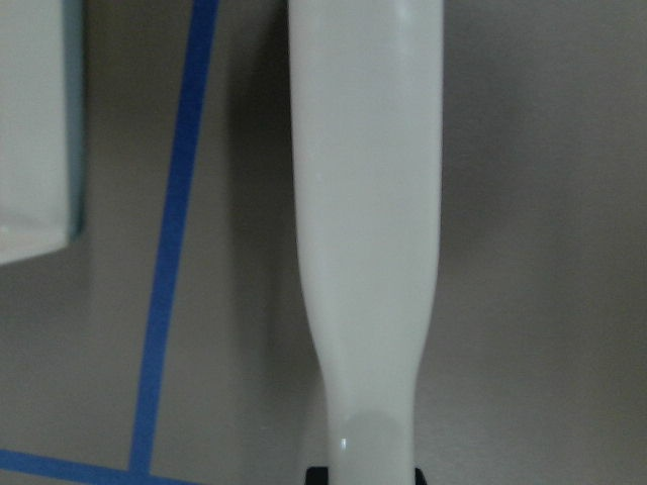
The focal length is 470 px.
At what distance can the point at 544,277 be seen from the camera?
198 mm

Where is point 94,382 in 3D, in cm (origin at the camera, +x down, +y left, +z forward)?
(6.3, 10.3, 20.8)

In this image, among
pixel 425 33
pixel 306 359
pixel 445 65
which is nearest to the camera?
pixel 425 33

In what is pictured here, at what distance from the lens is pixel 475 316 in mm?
202

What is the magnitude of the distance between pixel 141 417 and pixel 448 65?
20.1cm

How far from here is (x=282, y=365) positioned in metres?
0.20

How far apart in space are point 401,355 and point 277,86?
0.12 m

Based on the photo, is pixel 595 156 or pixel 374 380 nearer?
pixel 374 380

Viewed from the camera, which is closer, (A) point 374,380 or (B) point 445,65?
(A) point 374,380

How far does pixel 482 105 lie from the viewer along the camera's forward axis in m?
0.19

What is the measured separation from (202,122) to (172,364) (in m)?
0.10

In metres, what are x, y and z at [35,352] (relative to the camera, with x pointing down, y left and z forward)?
(0.049, 0.128, 0.207)

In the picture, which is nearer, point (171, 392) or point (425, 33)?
point (425, 33)

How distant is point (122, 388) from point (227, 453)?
2.18 inches

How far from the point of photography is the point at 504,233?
7.70 inches

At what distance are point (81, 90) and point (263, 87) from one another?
0.07 m

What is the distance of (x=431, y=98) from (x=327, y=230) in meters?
0.04

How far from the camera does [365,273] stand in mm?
117

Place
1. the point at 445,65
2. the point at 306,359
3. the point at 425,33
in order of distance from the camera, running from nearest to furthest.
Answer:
the point at 425,33 → the point at 445,65 → the point at 306,359

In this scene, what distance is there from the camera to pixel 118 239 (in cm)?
19.9

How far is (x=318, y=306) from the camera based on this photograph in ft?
0.40

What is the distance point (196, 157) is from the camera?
0.19m

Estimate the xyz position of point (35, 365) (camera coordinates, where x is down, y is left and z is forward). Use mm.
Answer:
(55, 129, 208)
